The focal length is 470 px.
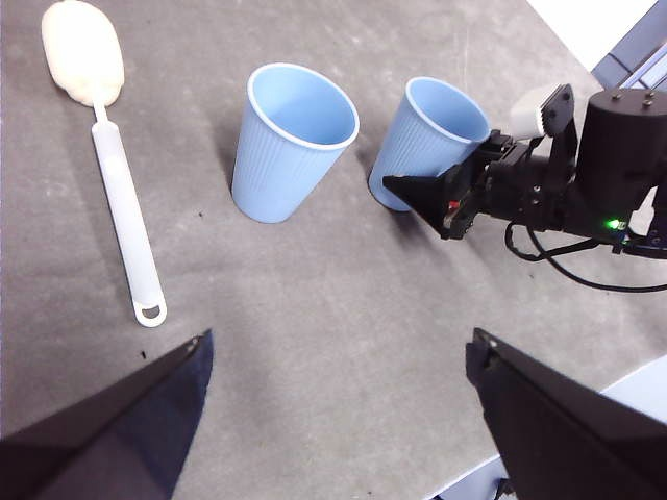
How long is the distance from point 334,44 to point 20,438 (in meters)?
0.595

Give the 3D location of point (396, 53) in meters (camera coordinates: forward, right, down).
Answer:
(0.648, 0.075, -0.269)

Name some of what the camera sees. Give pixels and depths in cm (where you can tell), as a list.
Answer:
- brush (114, 198): 33.4 cm
- held cup (433, 116)

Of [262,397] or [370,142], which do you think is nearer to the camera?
[262,397]

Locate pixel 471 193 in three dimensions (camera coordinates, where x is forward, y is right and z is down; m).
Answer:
(0.391, 0.107, -0.048)

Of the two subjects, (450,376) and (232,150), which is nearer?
(450,376)

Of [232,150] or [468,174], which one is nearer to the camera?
[468,174]

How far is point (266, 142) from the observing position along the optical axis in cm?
31.9

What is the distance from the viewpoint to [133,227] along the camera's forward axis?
327 millimetres

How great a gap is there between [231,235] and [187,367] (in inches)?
10.78

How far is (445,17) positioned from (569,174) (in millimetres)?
545

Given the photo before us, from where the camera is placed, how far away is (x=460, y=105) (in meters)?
0.441

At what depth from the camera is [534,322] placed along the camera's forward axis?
46.9 centimetres

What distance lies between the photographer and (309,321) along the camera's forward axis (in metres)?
0.363

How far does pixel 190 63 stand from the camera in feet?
1.537

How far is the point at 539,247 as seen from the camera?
0.436 m

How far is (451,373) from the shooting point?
39.2cm

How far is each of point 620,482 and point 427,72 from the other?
0.652m
